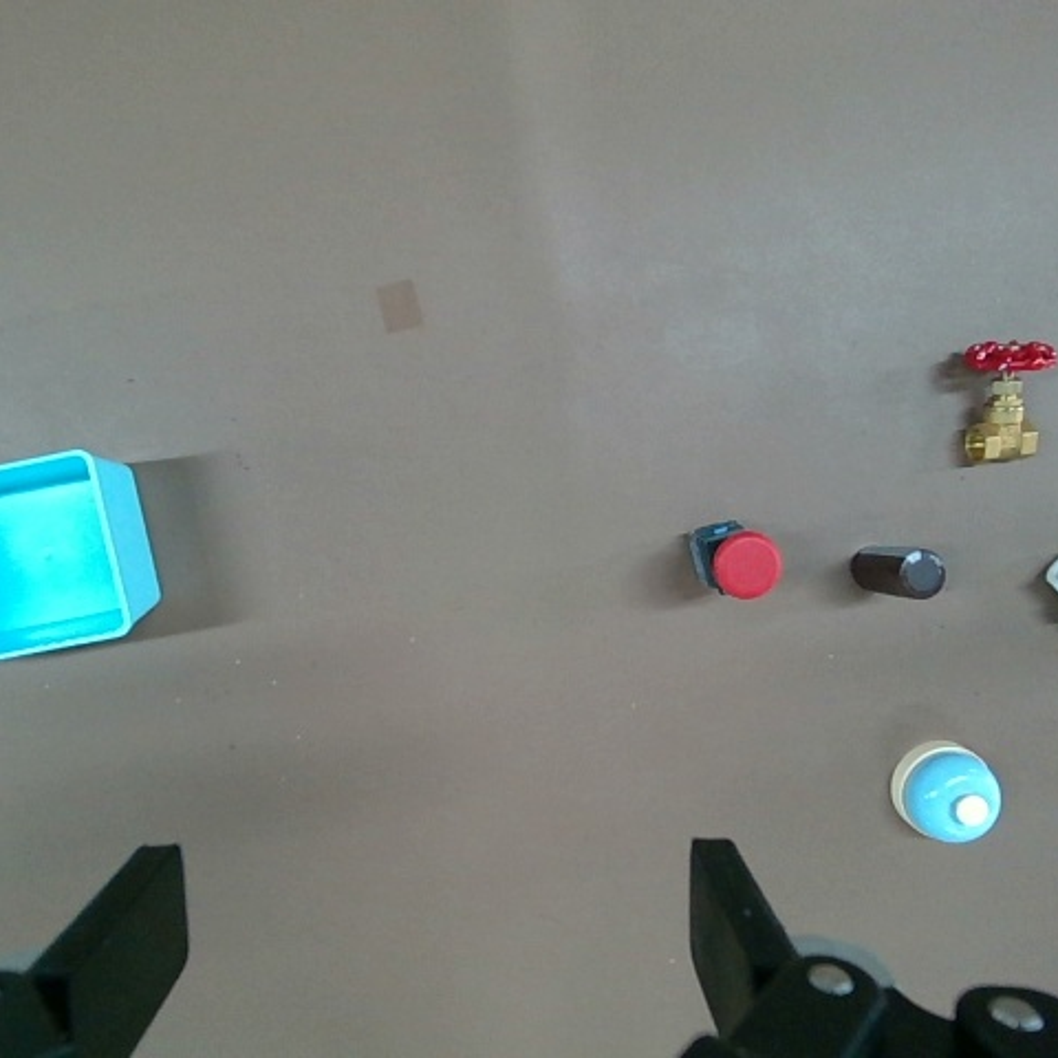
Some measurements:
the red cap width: 0.04 m.
